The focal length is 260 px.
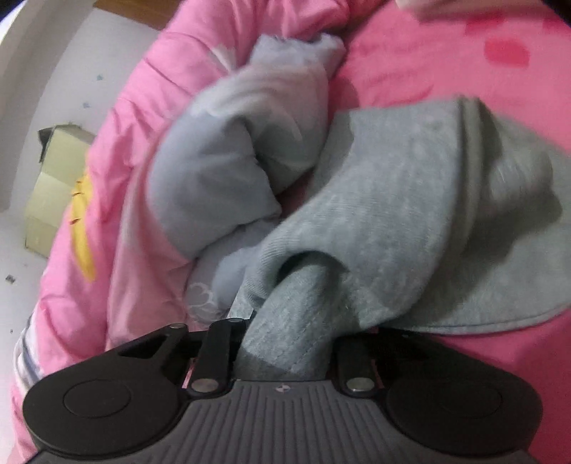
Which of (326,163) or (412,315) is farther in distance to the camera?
(326,163)

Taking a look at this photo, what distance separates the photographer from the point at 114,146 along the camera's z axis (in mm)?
290

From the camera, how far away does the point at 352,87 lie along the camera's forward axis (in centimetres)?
26.4

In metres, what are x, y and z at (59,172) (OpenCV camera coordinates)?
(-1.670, -0.520, 1.411)

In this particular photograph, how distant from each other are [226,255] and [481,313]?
0.22 m

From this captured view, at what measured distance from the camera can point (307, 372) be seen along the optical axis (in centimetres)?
7.1

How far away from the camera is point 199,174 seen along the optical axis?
0.601 ft

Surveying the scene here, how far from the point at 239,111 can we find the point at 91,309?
12.07 inches

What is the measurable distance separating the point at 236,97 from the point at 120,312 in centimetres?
24.9

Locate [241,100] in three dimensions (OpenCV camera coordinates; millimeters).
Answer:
(-29, -97, 162)

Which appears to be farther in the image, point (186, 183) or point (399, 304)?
point (186, 183)

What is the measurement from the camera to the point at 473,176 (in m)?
0.08

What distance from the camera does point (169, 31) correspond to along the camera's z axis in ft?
0.94

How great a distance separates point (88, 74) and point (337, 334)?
8.645 ft

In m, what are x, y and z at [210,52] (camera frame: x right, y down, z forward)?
(-0.100, -0.259, 0.285)

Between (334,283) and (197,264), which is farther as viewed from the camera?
(197,264)

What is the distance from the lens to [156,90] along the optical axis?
0.972ft

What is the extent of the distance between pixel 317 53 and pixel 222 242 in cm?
27.6

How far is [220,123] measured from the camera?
0.529ft

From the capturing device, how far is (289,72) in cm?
19.5

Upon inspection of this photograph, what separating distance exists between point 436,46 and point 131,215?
0.33m

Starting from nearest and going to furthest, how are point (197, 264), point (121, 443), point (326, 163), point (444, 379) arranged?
point (121, 443) → point (444, 379) → point (326, 163) → point (197, 264)

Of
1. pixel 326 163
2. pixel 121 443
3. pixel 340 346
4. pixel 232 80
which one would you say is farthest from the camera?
pixel 326 163
